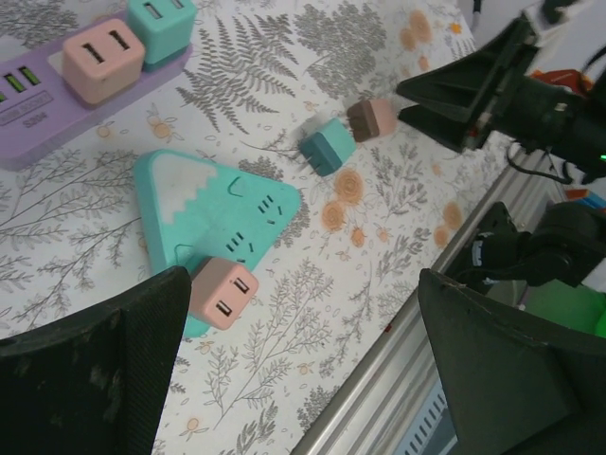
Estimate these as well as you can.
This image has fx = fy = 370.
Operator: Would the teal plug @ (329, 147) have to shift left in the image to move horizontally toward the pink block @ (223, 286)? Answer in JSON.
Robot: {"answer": "yes"}
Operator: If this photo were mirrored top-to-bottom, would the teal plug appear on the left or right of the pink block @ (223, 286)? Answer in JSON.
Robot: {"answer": "right"}
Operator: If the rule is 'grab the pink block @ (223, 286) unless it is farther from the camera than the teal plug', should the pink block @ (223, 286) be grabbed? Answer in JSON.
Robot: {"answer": "yes"}
